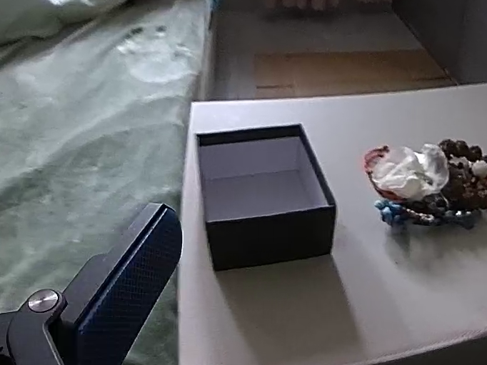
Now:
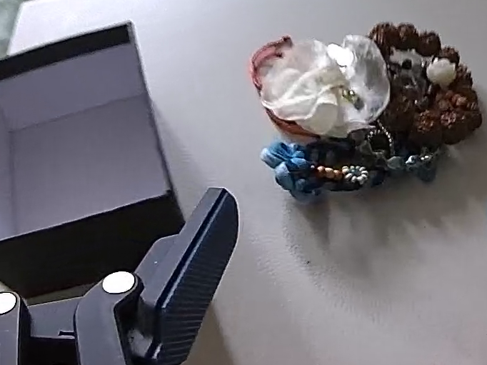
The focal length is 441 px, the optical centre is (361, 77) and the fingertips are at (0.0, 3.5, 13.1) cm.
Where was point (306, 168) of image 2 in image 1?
[400, 209]
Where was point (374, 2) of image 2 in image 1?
[441, 128]
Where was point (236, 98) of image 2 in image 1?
[349, 180]
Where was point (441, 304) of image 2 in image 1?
[474, 290]
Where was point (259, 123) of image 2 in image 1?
[368, 192]
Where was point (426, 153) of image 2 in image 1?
[469, 211]
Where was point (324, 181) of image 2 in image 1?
[409, 218]
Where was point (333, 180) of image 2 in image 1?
[414, 218]
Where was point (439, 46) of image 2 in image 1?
[481, 154]
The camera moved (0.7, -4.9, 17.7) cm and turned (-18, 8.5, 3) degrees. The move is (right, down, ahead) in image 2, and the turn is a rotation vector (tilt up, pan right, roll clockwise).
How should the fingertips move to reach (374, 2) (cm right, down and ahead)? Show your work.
Same point in image 1: (441, 128)
Lens distortion: small
Without the rotation = (441, 128) rotated by (18, -8.5, -3) degrees = (374, -14)
Disparity in y = -14 − 2 = -16 px
Pixels from centre = -14 − 77 = -91 px
Depth = (focal length × move down − pixels from centre × move ahead) ÷ disparity = (441 × (-4.9) − (-91) × 17.7) ÷ (-16) = (-2160.9 − (-1610.7)) ÷ (-16) = -550.2 ÷ (-16) = 34.4 cm
Right of the camera = (x − centre x) × depth ÷ focal length = (374 − 361) × 34.4 ÷ 441 = 1.0 cm
Down from the camera = (y − centre y) × depth ÷ focal length = (2 − 77) × 34.4 ÷ 441 = -5.9 cm
From the fingertips = (right, down, depth) − fingertips = (1.0, -5.9, 34.4) − (0.0, 3.5, 13.1) = (1.0, -9.4, 21.3) cm
Between the fingers? no
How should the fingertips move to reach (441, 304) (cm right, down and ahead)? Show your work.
Same point in image 1: (474, 290)
Lens distortion: large, but it has little effect on this depth
Without the rotation = (474, 290) rotated by (18, -8.5, -3) degrees = (405, 130)
Disparity in y = 130 − 304 = -174 px
Pixels from centre = 130 − 77 = 53 px
Depth = (focal length × move down − pixels from centre × move ahead) ÷ disparity = (441 × (-4.9) − 53 × 17.7) ÷ (-174) = (-2160.9 − 938.1) ÷ (-174) = -3099 ÷ (-174) = 17.8 cm
Right of the camera ≈ 3.6 cm
Down from the camera ≈ 10.2 cm
From the fingertips = (right, down, depth) − fingertips = (3.6, 10.2, 17.8) − (0.0, 3.5, 13.1) = (3.6, 6.7, 4.7) cm
Between the fingers? no
